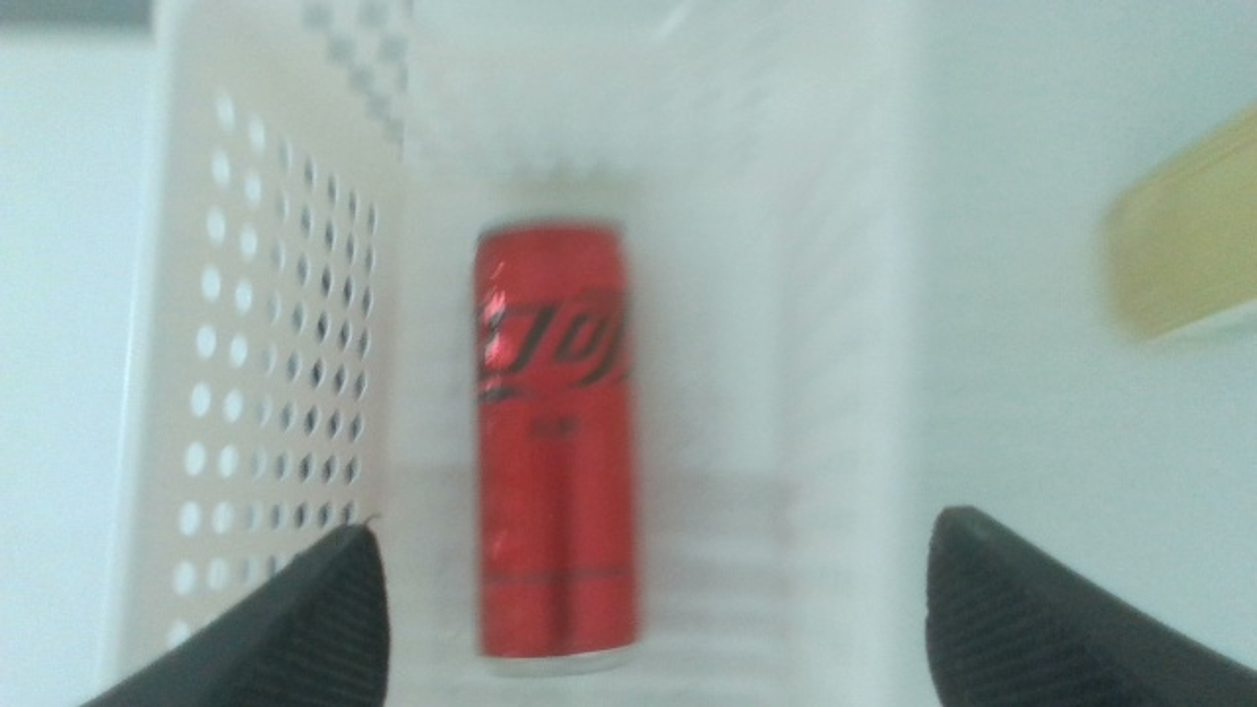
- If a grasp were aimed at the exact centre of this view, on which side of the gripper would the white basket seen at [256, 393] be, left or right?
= left
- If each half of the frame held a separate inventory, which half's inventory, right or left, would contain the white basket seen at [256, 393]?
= left
